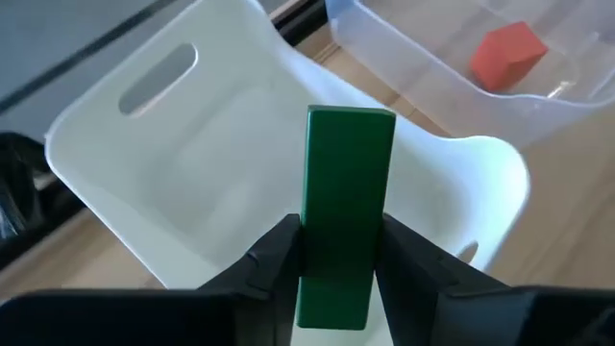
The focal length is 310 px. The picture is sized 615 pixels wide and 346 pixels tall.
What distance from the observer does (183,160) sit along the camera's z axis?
9.03 inches

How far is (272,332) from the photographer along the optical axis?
64mm

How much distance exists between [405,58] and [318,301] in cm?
17.7

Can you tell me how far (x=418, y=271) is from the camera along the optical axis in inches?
2.81

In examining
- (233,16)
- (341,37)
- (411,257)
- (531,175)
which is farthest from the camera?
(341,37)

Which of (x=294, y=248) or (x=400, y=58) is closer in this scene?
(x=294, y=248)

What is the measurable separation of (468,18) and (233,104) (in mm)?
212

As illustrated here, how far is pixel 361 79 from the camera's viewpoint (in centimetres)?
25.0

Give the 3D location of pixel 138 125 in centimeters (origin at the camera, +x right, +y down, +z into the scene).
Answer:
(-10.5, -3.1, 19.1)

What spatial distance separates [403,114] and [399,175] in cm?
5.4

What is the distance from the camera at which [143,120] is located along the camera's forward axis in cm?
19.2

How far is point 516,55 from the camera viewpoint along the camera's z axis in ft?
0.692

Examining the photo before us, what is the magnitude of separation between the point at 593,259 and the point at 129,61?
0.970 ft

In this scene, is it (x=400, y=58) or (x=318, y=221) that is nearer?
(x=318, y=221)

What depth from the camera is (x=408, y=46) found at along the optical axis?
0.198 m

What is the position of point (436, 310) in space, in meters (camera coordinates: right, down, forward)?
(0.027, 0.028, 0.065)

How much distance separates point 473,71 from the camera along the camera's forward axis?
0.801 ft

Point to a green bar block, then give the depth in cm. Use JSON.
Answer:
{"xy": [349, 193], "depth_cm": 9.1}
